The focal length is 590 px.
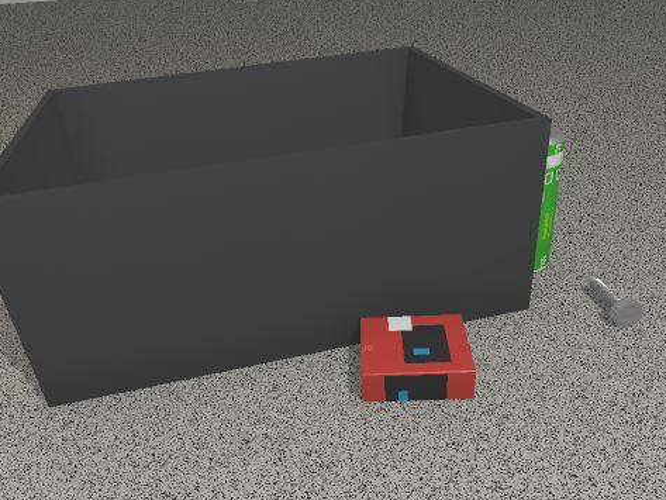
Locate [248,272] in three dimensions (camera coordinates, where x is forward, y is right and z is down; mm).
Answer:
(437, -62, 17)

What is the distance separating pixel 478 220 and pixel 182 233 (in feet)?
0.731

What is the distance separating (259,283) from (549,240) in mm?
281

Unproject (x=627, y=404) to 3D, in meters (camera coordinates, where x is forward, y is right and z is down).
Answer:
(0.413, 0.206, 0.109)

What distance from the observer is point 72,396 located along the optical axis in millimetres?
452

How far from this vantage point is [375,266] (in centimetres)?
46.0

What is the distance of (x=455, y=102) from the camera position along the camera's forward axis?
0.579 meters

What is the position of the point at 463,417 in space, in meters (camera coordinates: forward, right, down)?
(0.413, 0.092, 0.118)

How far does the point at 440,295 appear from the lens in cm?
48.8

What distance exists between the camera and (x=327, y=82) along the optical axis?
68.1 cm

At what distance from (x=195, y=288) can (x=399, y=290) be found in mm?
160

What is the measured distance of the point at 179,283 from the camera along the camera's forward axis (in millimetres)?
428

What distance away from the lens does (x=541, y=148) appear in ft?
1.458

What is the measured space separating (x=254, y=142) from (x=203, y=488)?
1.381 feet

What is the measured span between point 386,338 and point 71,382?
0.240 m

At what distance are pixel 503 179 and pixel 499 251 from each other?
0.063 meters

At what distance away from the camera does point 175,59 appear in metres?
1.571

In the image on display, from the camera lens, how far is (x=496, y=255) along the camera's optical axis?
482mm
